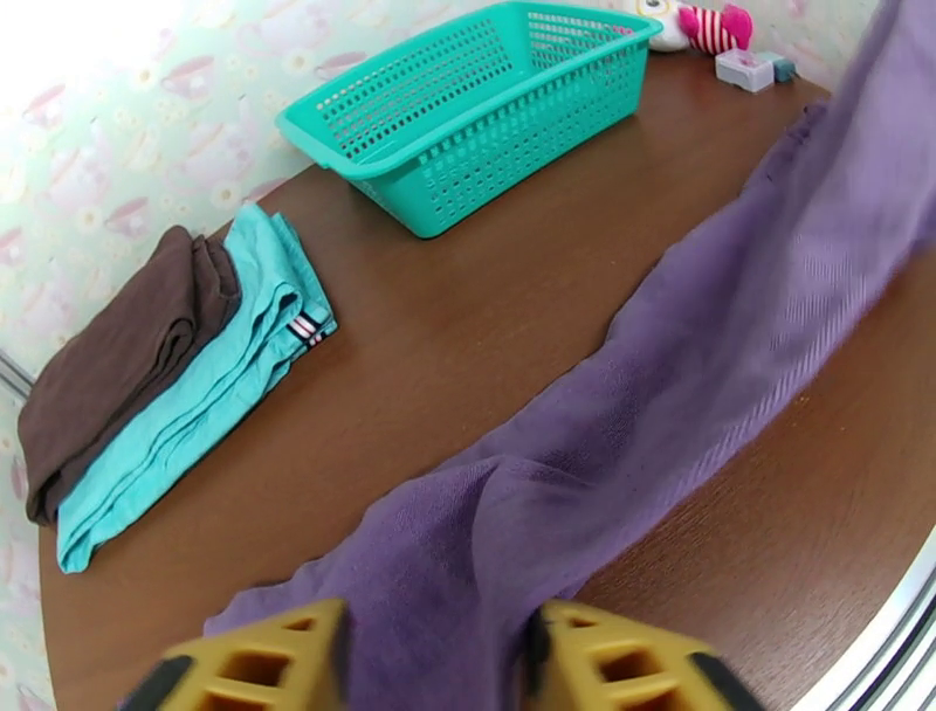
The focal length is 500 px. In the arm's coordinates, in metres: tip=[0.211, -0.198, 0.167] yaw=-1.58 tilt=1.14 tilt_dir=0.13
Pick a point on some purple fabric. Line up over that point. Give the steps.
Purple fabric: at (534, 487)
Spot straight below the gripper: (546, 648)
Gap right in the image ≈ 0.003 m
Gap up in the image ≈ 0.075 m
Image right, in the arm's axes = (cos(yaw), sin(yaw)) = (cos(-1.58), sin(-1.58)) = (-0.009, -1.000)
Image up, in the arm's axes = (-sin(yaw), cos(yaw)) = (1.000, -0.009)
Move = gap right × image right + gap up × image up = 0.003 × (-0.009, -1.000) + 0.075 × (1.000, -0.009) = (0.075, -0.004) m
Target = tip + move = (0.211, -0.198) + (0.075, -0.004) = (0.286, -0.202) m
Distance to move = √(0.075² + (-0.004)²) = 0.075 m
Already lined up (within 0.02 m)? 0.075 ≥ 0.02, so no
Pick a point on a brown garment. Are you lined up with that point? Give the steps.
Brown garment: at (135, 349)
Spot straight below the gripper: (546, 648)
Gap right in the image ≈ -0.330 m
Gap up in the image ≈ 0.228 m
Image right, in the arm's axes = (cos(yaw), sin(yaw)) = (cos(-1.58), sin(-1.58)) = (-0.009, -1.000)
Image up, in the arm's axes = (-sin(yaw), cos(yaw)) = (1.000, -0.009)
Move = gap right × image right + gap up × image up = -0.330 × (-0.009, -1.000) + 0.228 × (1.000, -0.009) = (0.231, 0.328) m
Target = tip + move = (0.211, -0.198) + (0.231, 0.328) = (0.442, 0.130) m
Distance to move = √(0.231² + 0.328²) = 0.401 m
Lined up (within 0.02 m)? 0.401 ≥ 0.02, so no
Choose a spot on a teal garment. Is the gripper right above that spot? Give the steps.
Teal garment: at (252, 353)
Spot straight below the gripper: (546, 648)
Gap right in the image ≈ -0.191 m
Gap up in the image ≈ 0.202 m
Image right, in the arm's axes = (cos(yaw), sin(yaw)) = (cos(-1.58), sin(-1.58)) = (-0.009, -1.000)
Image up, in the arm's axes = (-sin(yaw), cos(yaw)) = (1.000, -0.009)
Move = gap right × image right + gap up × image up = -0.191 × (-0.009, -1.000) + 0.202 × (1.000, -0.009) = (0.204, 0.189) m
Target = tip + move = (0.211, -0.198) + (0.204, 0.189) = (0.415, -0.009) m
Distance to move = √(0.204² + 0.189²) = 0.278 m
Lined up (within 0.02 m)? 0.278 ≥ 0.02, so no
